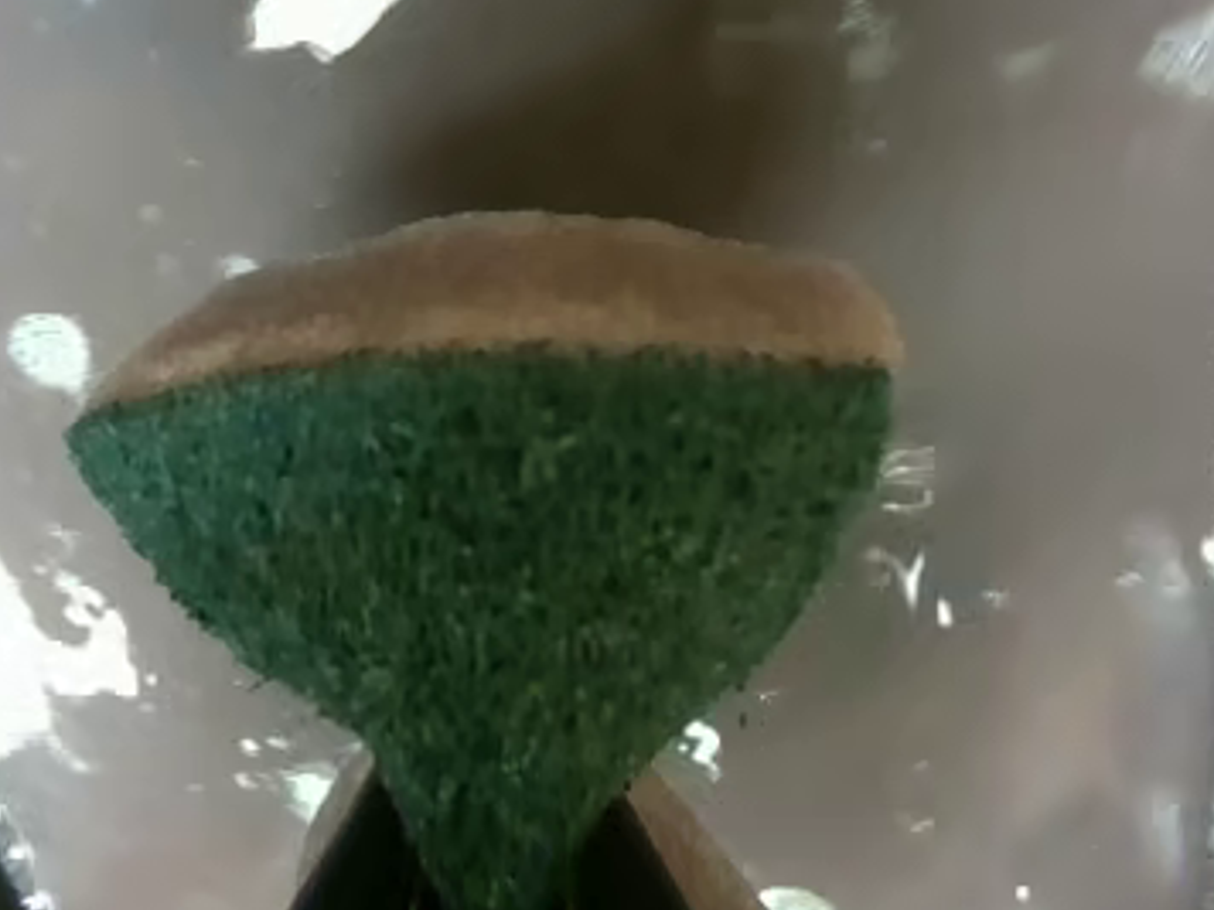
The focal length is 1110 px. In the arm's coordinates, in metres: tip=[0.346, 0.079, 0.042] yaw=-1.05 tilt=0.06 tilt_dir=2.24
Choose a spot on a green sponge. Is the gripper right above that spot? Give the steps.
Green sponge: pixel (482, 519)
Spot straight below the gripper: (510, 519)
Error right in the picture ≈ 0.000 m
Error up in the picture ≈ 0.034 m
Picture right, in the arm's axes = (cos(yaw), sin(yaw)) = (cos(-1.05), sin(-1.05)) = (0.498, -0.867)
Picture up, in the arm's axes = (-sin(yaw), cos(yaw)) = (0.867, 0.498)
Move = error right × picture right + error up × picture up = 0.000 × (0.498, -0.867) + 0.034 × (0.867, 0.498) = (0.029, 0.017) m
Goal = tip + move = (0.346, 0.079) + (0.029, 0.017) = (0.375, 0.096) m
Distance to move = √(0.029² + 0.017²) = 0.034 m
Lined up (within 0.02 m)? 0.034 ≥ 0.02, so no
